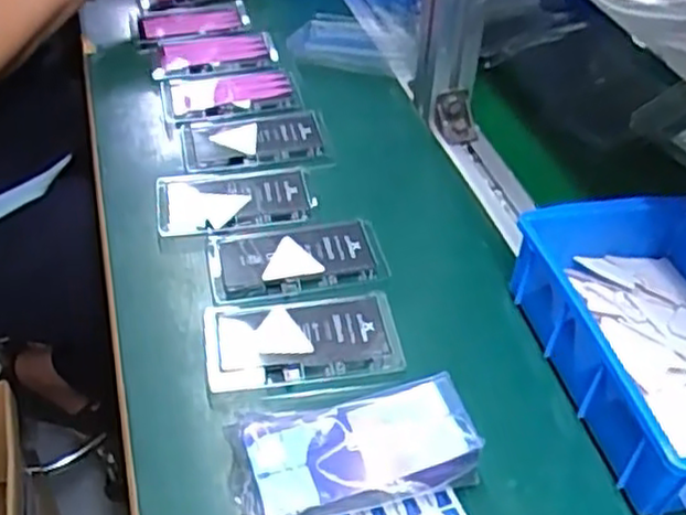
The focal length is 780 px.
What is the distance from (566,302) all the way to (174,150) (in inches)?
15.14

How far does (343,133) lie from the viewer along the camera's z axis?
711 mm

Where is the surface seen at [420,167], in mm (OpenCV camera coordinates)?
(64, -76, 655)

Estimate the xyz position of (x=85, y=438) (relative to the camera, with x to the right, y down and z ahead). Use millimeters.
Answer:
(-395, 277, 1168)

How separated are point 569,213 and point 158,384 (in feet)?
0.97

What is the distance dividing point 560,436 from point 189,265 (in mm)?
288

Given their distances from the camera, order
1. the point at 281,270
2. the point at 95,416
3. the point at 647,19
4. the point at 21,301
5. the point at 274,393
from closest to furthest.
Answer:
1. the point at 647,19
2. the point at 274,393
3. the point at 281,270
4. the point at 21,301
5. the point at 95,416

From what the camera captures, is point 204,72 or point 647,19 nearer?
point 647,19

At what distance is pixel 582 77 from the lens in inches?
29.89

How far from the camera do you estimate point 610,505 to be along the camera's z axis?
448 mm

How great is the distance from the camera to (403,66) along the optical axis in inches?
29.54

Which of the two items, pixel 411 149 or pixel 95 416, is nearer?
pixel 411 149

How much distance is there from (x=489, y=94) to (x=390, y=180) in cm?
14.3

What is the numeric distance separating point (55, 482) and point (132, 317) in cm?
70.4

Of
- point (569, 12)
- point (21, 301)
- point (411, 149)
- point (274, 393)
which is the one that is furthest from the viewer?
point (21, 301)

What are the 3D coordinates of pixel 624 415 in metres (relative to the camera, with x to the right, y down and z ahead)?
(0.152, 0.085, 0.436)

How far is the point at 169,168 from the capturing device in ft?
2.22

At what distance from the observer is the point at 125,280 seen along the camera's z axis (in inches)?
22.55

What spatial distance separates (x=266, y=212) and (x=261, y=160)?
0.211ft

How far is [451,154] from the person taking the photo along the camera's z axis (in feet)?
2.25

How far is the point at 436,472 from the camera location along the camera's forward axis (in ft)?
1.41

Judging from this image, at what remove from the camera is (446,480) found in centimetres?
43.6
